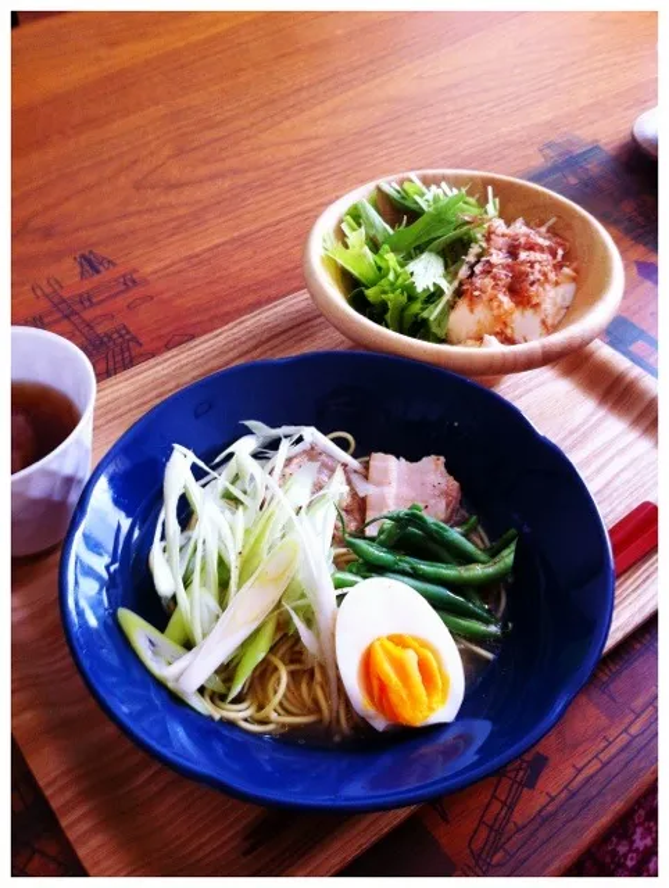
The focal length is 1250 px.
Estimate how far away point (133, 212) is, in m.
0.665
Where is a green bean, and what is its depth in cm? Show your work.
Position in the image: (433, 568)
Opposite edges: (346, 544), (508, 573)
Span in the image = sqrt((508 - 346)^2 + (573 - 544)^2) = 165 px
Actual span: about 6.3 cm
Depth = focal length * actual span / span in the image = 1250 * 6.3 / 165 = 47.7 cm
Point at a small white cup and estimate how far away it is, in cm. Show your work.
Position in the image: (67, 459)
Opposite edges: (45, 548), (56, 335)
Span in the image = sqrt((56 - 45)^2 + (548 - 335)^2) = 213 px
Actual span: about 8.4 cm
Depth = focal length * actual span / span in the image = 1250 * 8.4 / 213 = 49.3 cm
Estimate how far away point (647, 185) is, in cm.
69.7
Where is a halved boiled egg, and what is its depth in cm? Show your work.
Position in the image: (397, 656)
Opposite edges: (358, 583), (432, 723)
Span in the image = sqrt((432 - 358)^2 + (723 - 583)^2) = 158 px
Actual span: about 5.6 cm
Depth = focal length * actual span / span in the image = 1250 * 5.6 / 158 = 44.3 cm
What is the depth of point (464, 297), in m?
0.579
